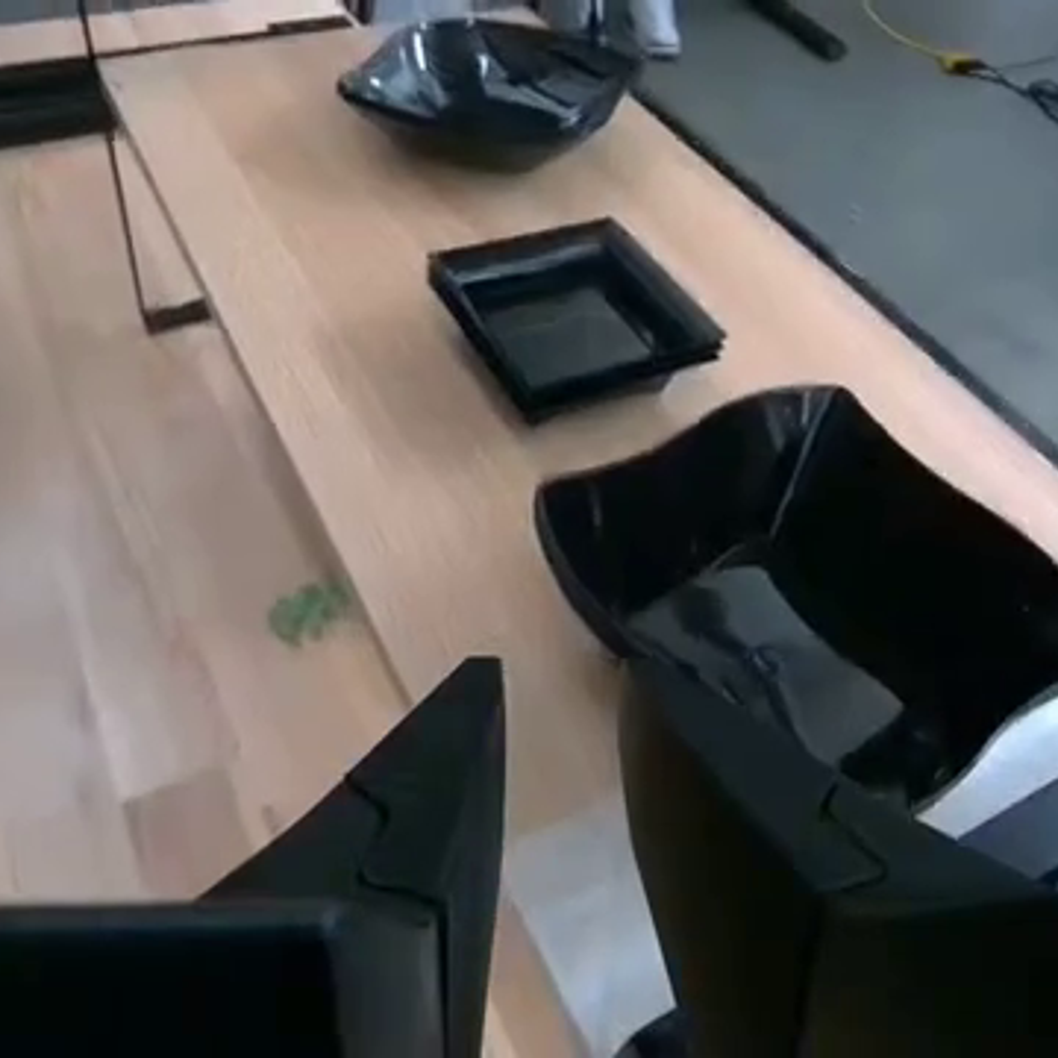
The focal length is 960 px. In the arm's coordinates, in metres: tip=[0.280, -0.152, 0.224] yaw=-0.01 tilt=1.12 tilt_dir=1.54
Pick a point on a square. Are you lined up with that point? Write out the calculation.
Square: at (574, 310)
Where the gripper would land if it went straight down: (517, 954)
Offset right in the picture ≈ 0.018 m
Offset up in the picture ≈ 0.173 m
Picture right, in the arm's axes = (cos(yaw), sin(yaw)) = (cos(-0.01), sin(-0.01)) = (1.000, -0.010)
Picture up, in the arm's axes = (-sin(yaw), cos(yaw)) = (0.010, 1.000)
Move = offset right × picture right + offset up × picture up = 0.018 × (1.000, -0.010) + 0.173 × (0.010, 1.000) = (0.020, 0.173) m
Goal = tip + move = (0.280, -0.152) + (0.020, 0.173) = (0.300, 0.021) m
Length of the move = √(0.020² + 0.173²) = 0.174 m
Lined up (within 0.02 m)? 0.174 ≥ 0.02, so no
